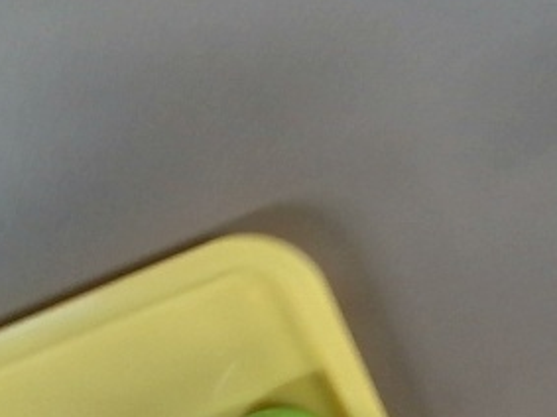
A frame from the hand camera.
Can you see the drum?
no
Any tray in view?
yes
